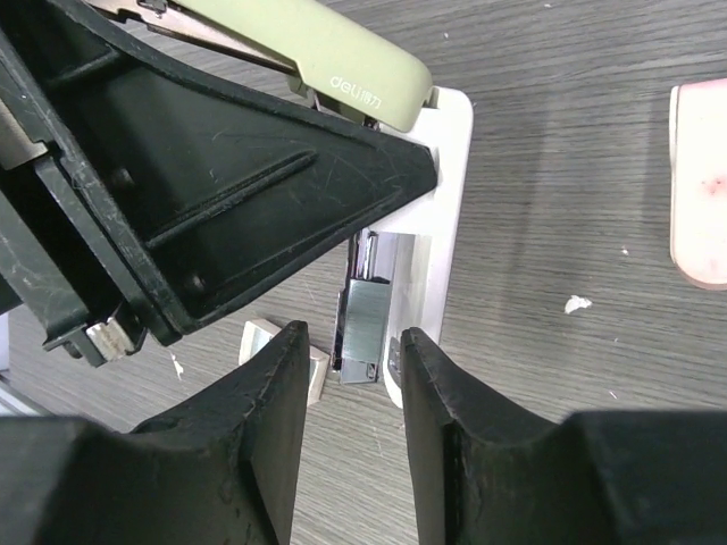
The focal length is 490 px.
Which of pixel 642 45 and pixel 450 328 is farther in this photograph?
pixel 450 328

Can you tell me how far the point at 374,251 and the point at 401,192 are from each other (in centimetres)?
2.1

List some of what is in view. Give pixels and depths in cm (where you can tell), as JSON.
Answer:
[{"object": "olive-grey stapler", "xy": [324, 48], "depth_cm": 12.4}, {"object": "small pale block", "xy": [253, 341]}]

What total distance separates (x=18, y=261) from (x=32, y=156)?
0.072ft

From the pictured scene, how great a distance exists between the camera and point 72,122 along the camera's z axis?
10.5 centimetres

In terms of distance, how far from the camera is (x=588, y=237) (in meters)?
0.192

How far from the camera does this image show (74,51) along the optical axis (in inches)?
4.25

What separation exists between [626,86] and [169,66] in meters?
0.159

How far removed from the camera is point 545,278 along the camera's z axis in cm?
20.2

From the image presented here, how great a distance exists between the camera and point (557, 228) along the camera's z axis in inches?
7.82

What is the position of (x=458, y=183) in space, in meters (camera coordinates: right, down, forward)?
(0.028, -0.026, 0.145)

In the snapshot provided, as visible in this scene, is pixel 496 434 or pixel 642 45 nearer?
pixel 496 434

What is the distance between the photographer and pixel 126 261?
0.363 ft

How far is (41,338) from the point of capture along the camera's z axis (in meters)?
0.494

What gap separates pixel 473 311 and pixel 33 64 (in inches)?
7.05

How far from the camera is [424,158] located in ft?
0.452

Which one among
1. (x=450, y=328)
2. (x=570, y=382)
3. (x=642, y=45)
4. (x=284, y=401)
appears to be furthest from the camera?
(x=450, y=328)

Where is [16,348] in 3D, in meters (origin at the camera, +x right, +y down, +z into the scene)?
(-0.383, 0.083, 0.536)
